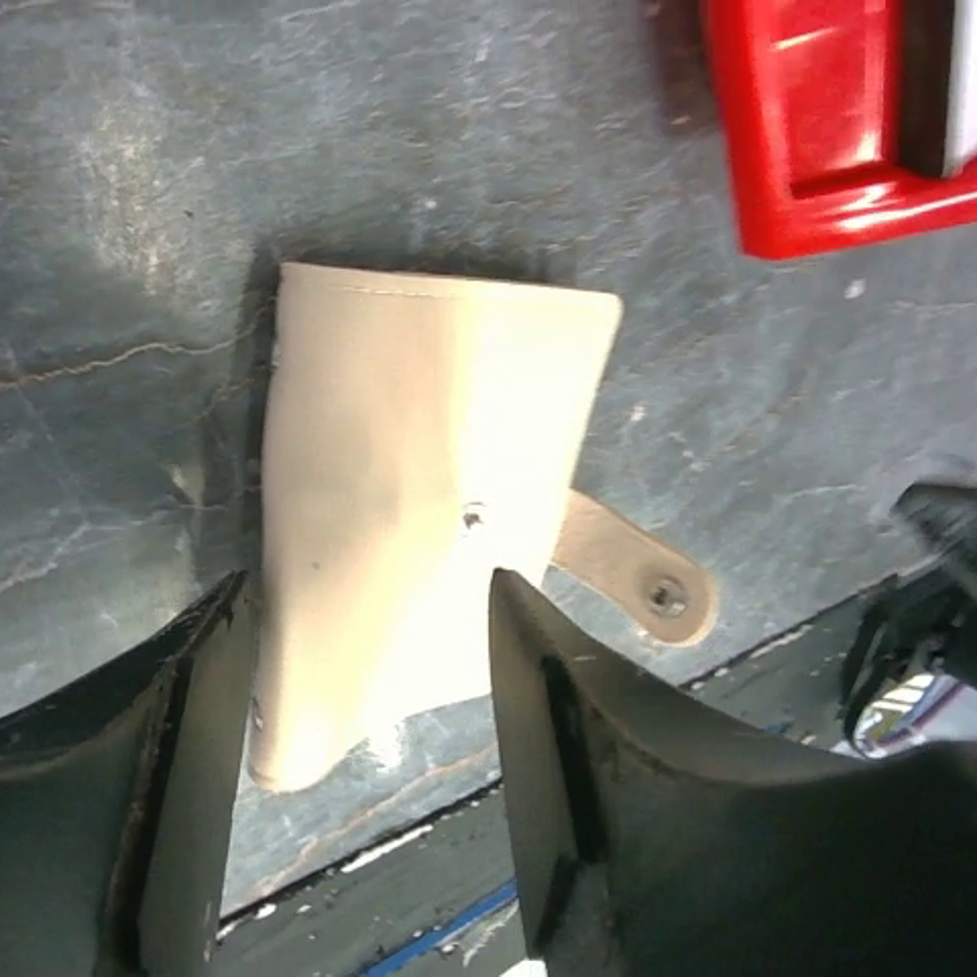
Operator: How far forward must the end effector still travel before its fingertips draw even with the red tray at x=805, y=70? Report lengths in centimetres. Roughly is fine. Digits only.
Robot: 7
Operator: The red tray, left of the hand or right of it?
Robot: right
